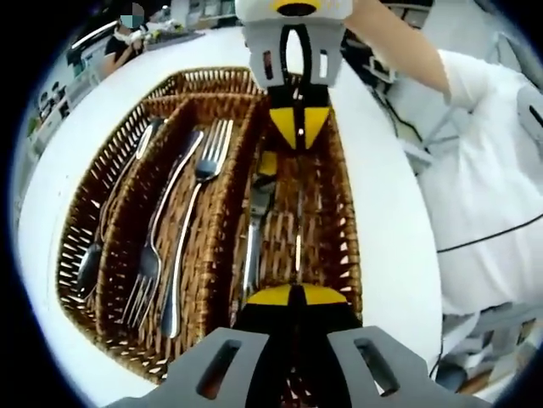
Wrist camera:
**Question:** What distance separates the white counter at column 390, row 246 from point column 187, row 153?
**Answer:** 233 mm

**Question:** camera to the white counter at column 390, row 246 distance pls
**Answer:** 162 mm

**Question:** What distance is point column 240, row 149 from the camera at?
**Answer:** 128 mm

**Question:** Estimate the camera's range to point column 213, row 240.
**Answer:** 92 mm

